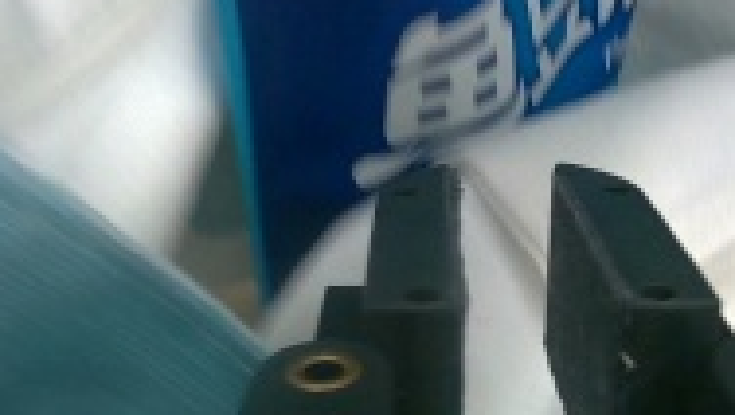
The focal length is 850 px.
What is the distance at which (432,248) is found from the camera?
9.4 cm

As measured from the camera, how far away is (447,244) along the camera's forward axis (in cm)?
9.6

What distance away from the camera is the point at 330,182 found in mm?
165

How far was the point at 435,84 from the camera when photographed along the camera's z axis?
16.6 cm

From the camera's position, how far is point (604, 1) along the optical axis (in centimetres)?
21.4

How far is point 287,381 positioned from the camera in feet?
0.245
